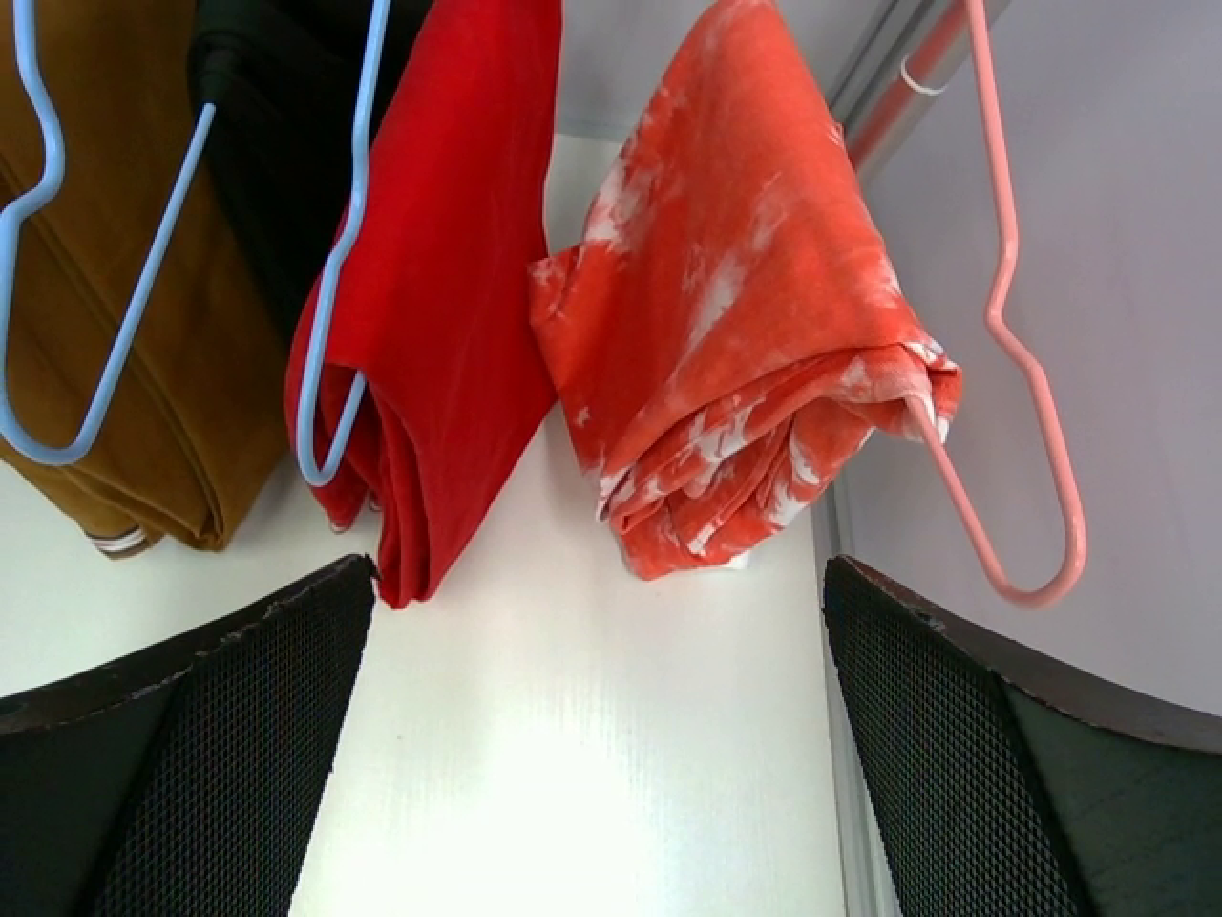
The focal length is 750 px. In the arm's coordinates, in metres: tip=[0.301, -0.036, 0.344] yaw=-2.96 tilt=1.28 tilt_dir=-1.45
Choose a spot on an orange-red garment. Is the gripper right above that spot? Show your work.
Orange-red garment: at (732, 339)
Going straight down, the gripper lands at: (486, 711)
Error right in the image ~ 0.071 m
Error up in the image ~ 0.119 m
Image right, in the arm's axes = (cos(yaw), sin(yaw)) = (cos(-2.96), sin(-2.96)) = (-0.984, -0.181)
Image up, in the arm's axes = (-sin(yaw), cos(yaw)) = (0.181, -0.984)
Move = error right * image right + error up * image up = 0.071 * (-0.984, -0.181) + 0.119 * (0.181, -0.984) = (-0.048, -0.130) m
Target = tip + move = (0.301, -0.036) + (-0.048, -0.130) = (0.253, -0.166) m
Length of the move = sqrt((-0.048)**2 + (-0.130)**2) = 0.139 m
Lined up (within 0.02 m)? 0.139 >= 0.02, so no
